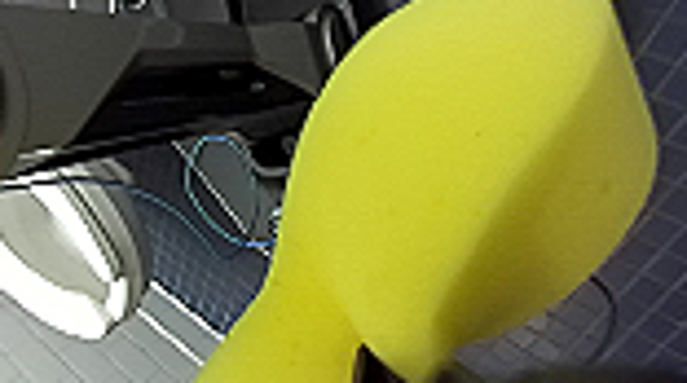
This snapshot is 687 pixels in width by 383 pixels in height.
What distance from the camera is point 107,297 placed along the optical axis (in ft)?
2.361

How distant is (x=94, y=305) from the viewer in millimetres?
724

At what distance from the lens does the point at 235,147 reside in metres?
0.582

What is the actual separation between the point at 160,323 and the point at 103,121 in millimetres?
1069

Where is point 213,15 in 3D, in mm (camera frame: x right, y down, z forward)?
(-195, -265, 567)

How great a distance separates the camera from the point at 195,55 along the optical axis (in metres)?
0.286

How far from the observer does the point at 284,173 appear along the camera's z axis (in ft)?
1.736

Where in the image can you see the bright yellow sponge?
(464,178)

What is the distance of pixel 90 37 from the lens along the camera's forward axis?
0.219 meters

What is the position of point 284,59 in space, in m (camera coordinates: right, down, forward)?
(-0.058, -0.128, 0.370)

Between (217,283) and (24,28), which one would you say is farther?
(217,283)

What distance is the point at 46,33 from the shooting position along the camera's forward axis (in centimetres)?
19.8

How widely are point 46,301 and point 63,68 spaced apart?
79.8 centimetres

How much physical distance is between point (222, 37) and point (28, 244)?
0.792 m

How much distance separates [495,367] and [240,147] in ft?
2.154

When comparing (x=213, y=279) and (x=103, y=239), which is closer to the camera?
(x=103, y=239)

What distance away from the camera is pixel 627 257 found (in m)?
0.630

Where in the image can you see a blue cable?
(226, 187)

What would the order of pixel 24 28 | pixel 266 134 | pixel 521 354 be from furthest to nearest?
pixel 521 354
pixel 266 134
pixel 24 28
